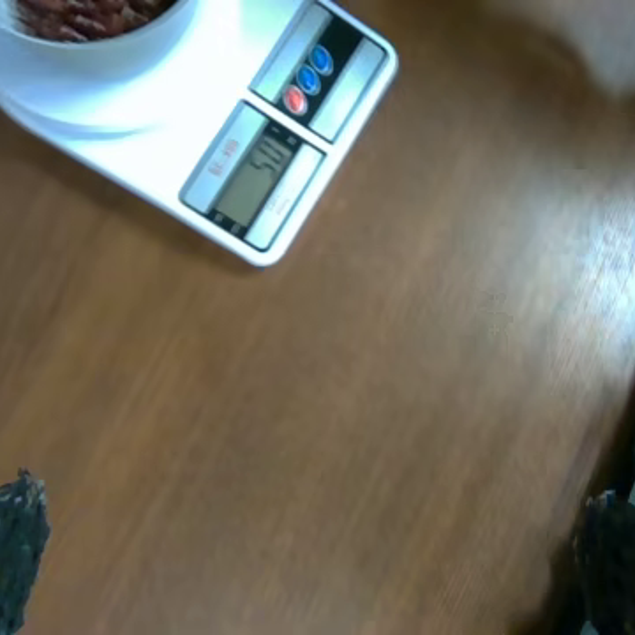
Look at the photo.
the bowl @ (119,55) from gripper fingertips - 24 centimetres
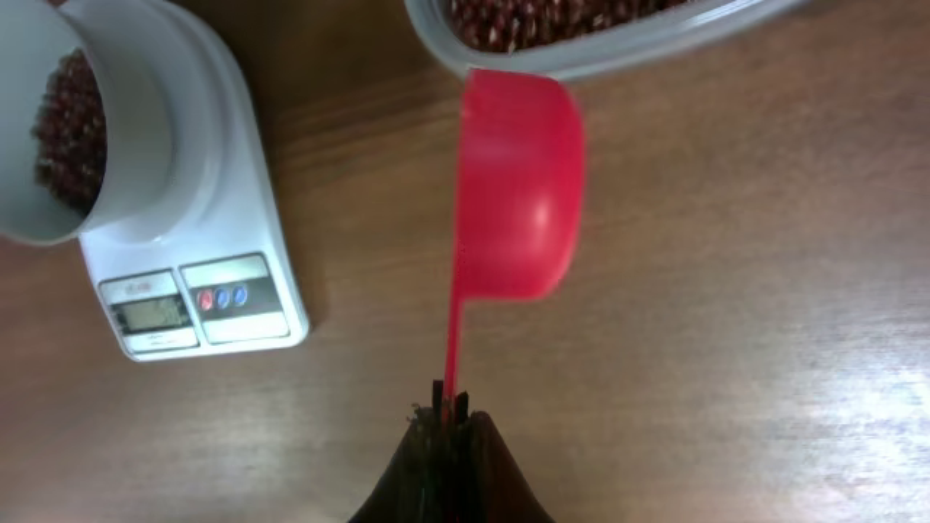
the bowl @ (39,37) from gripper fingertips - 31 centimetres
